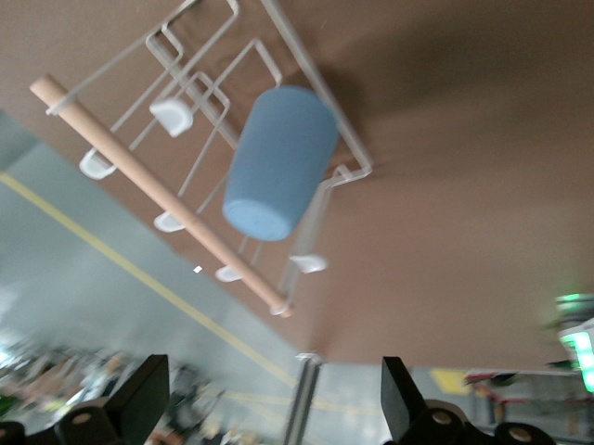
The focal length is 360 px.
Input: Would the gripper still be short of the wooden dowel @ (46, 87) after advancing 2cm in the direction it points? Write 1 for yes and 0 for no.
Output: 1
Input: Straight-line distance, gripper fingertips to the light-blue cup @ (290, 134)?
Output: 7.2in in a straight line.
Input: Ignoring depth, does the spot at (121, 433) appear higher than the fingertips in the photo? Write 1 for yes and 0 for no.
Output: 0.
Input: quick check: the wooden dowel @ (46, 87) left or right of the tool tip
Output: My answer: left.
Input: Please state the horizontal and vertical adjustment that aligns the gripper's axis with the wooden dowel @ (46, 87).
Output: Shift 5.1in left and 5.3in up.
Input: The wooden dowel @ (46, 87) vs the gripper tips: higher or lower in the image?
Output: In the image, the wooden dowel @ (46, 87) appears higher than the gripper tips.
